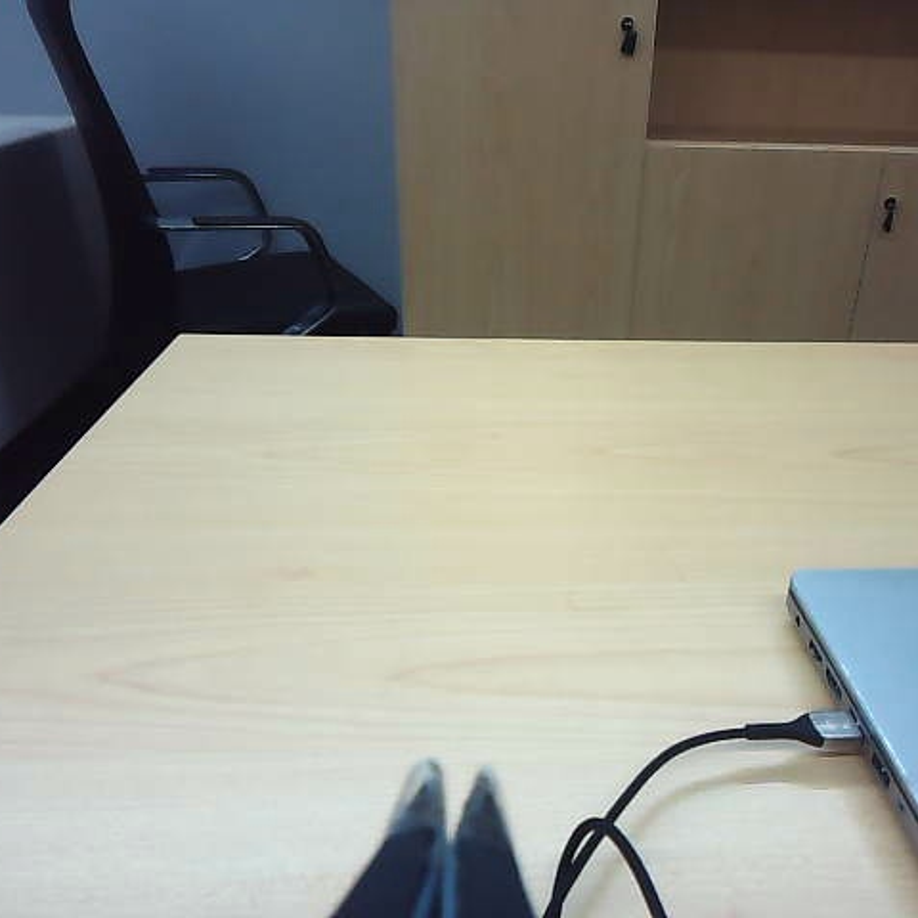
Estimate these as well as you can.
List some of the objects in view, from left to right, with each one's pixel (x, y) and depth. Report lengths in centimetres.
- black office chair: [291, 284]; 209.3 cm
- black USB cable: [823, 731]; 31.2 cm

